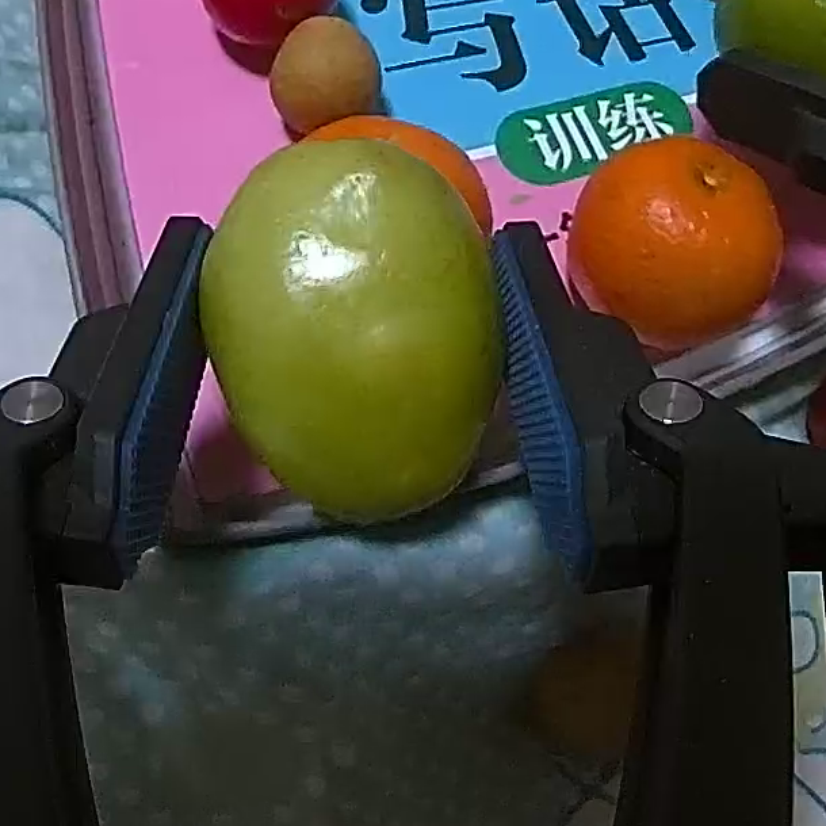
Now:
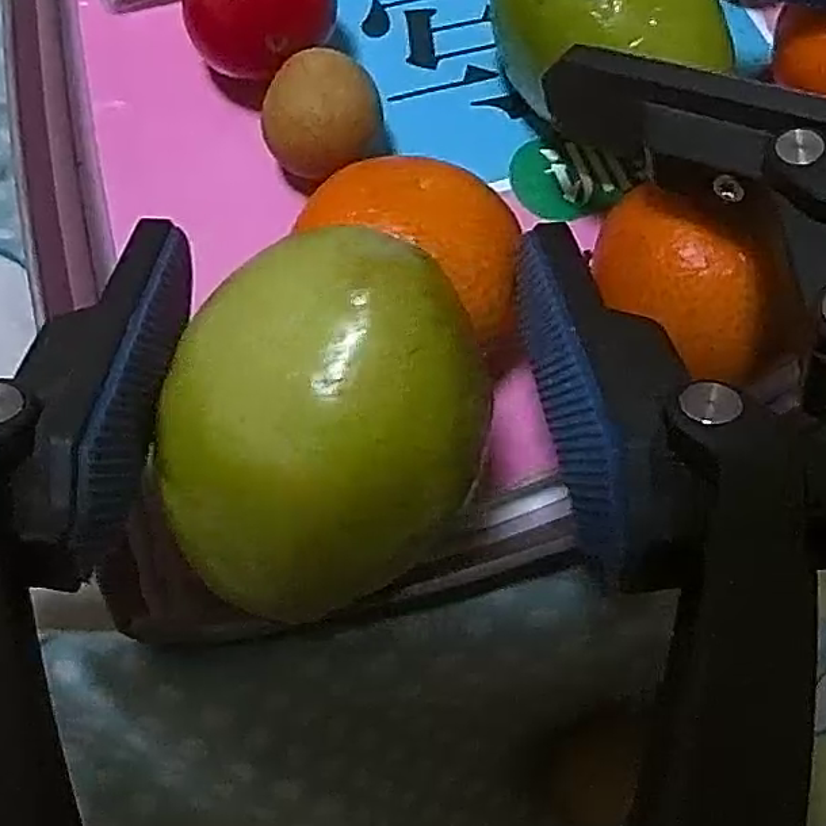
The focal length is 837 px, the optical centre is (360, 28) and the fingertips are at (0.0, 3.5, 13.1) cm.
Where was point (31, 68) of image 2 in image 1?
[57, 32]
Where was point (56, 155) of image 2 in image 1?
[77, 112]
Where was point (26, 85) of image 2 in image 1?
[53, 48]
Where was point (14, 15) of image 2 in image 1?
out of view
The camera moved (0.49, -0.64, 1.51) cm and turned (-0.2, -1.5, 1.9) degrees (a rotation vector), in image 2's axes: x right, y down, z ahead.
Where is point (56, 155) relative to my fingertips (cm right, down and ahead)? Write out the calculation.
Same point in image 1: (77, 112)
Lens distortion: too large to triangulate
Depth ≈ 14.7 cm
Right of the camera ≈ -5.7 cm
Down from the camera ≈ 2.4 cm
Offset = (right, down, depth) - fingertips = (-5.7, 2.4, 14.7) - (0.0, 3.5, 13.1) = (-5.7, -1.1, 1.6) cm
If I closed now, would that point be between the fingertips? no
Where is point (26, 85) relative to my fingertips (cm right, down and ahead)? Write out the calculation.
Same point in image 1: (53, 48)
Lens distortion: too large to triangulate
Depth ≈ 14.1 cm
Right of the camera ≈ -6.0 cm
Down from the camera ≈ 1.0 cm
Offset = (right, down, depth) - fingertips = (-6.0, 1.0, 14.1) - (0.0, 3.5, 13.1) = (-6.0, -2.5, 1.0) cm
If I closed now, would that point be between the fingertips? no
